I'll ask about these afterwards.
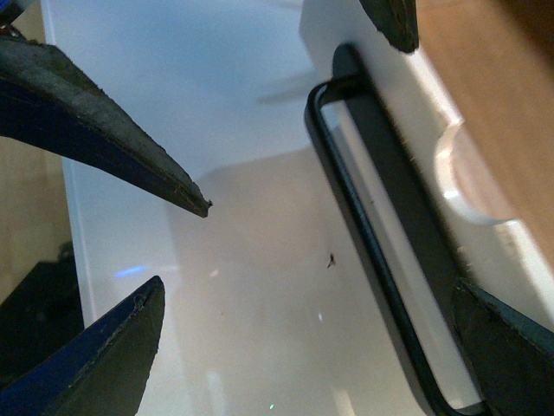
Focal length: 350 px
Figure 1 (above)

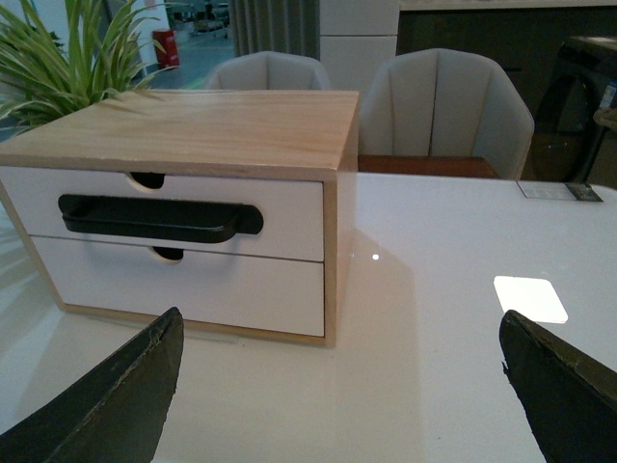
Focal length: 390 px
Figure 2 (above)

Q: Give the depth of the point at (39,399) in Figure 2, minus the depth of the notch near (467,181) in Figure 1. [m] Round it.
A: 0.18 m
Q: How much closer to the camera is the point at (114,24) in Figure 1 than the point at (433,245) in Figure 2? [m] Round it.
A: 0.21 m
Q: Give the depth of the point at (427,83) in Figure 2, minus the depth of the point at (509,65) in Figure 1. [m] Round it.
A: 0.90 m
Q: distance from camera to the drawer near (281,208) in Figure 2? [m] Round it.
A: about 0.33 m
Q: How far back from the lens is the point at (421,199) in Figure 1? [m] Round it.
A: about 0.15 m
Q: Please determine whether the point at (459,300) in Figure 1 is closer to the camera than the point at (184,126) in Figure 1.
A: yes
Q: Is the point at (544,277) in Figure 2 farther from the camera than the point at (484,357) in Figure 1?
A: yes
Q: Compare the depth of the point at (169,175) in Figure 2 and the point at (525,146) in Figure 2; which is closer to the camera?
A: the point at (169,175) in Figure 2
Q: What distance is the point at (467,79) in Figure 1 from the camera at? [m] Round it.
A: about 0.23 m
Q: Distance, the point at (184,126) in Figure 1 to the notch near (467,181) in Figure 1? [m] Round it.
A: about 0.26 m
